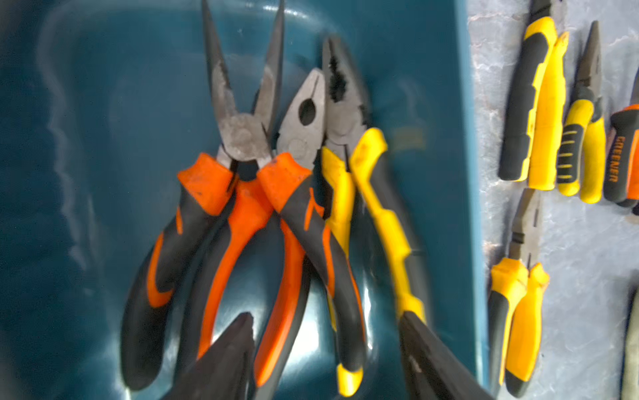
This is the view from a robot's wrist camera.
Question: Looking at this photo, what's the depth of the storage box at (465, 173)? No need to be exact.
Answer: 8 cm

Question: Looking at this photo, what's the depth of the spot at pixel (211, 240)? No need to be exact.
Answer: 10 cm

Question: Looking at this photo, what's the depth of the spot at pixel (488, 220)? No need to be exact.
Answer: 19 cm

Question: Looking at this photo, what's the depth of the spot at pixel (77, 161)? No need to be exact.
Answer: 9 cm

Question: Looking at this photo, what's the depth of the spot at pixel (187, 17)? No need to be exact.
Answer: 10 cm

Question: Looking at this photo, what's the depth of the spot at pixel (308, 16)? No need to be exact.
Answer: 12 cm

